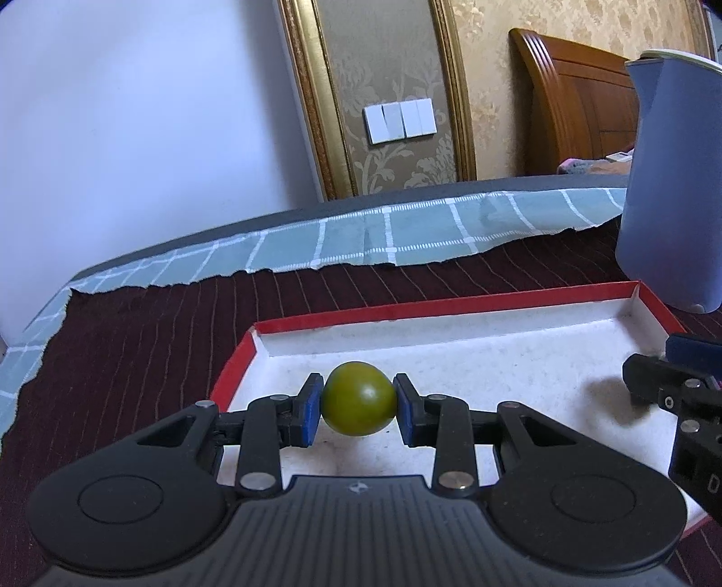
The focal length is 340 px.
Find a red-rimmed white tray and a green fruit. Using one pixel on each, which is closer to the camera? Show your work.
Red-rimmed white tray: at (553, 351), depth ≈ 21.0 cm
Green fruit: at (357, 396), depth ≈ 12.9 cm
Compare the depths: 12.9 < 21.0
Closer: green fruit
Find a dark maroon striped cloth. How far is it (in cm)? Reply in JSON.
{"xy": [131, 355], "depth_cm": 30.0}
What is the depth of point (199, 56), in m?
0.577
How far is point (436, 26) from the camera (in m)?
0.599
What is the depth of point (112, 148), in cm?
62.2
